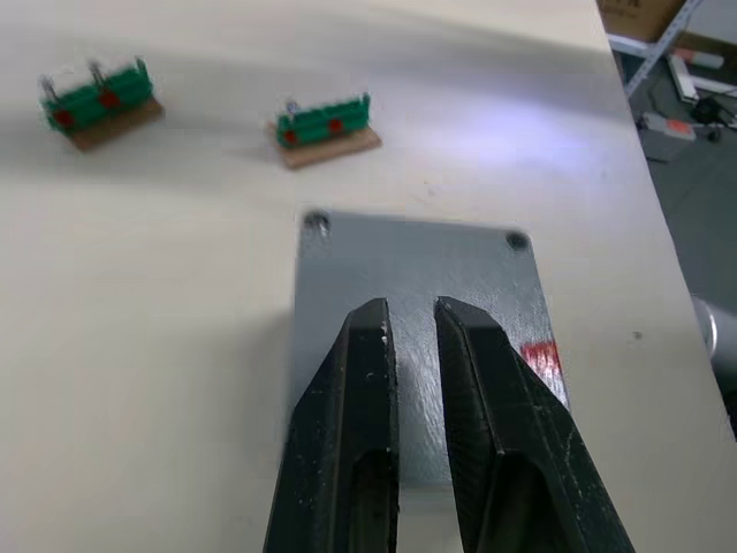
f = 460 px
Does the spot at pixel (449, 330) or the spot at pixel (415, 327) sit farther from the camera? Reply in plain English.
Ranking the spot at pixel (449, 330) and the spot at pixel (415, 327) by depth, the farther comes out as the spot at pixel (415, 327).
What is the depth value of the spot at pixel (600, 95)? Reply in plain English.
In camera coordinates, the spot at pixel (600, 95) has a depth of 30.1cm.
is the camera less than 3cm away from the spot at pixel (336, 375)
Yes or no?
No.
